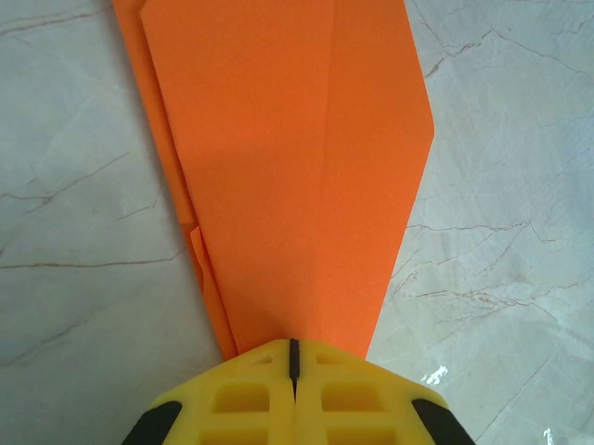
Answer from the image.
- Project the fingertip-to-orange sheet at [295, 99] vector onto the approach axis: how long is it (metres)?
= 0.032
- In the camera on the hand, the orange sheet at [295, 99] is how much up or down from the gripper center line (metres)? Count down as positive.
= -0.060
